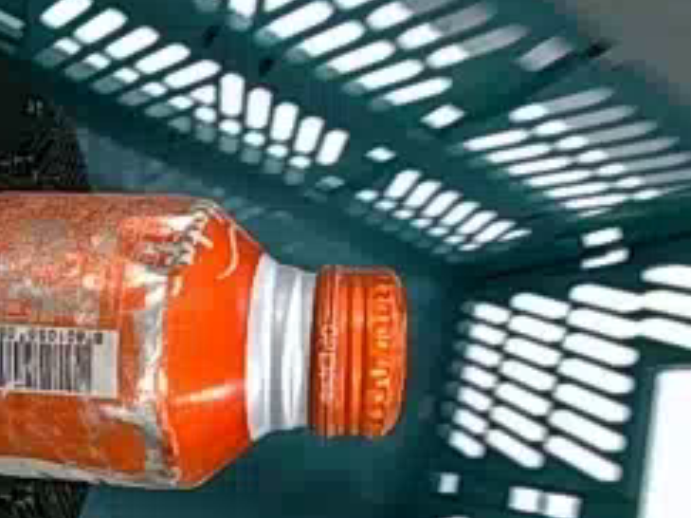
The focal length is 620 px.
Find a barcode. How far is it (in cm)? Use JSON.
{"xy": [27, 360], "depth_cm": 12.3}
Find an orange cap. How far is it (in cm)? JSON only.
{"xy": [359, 351], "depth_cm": 13.1}
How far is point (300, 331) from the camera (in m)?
0.134
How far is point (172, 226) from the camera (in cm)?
12.8
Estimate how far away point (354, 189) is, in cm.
33.9
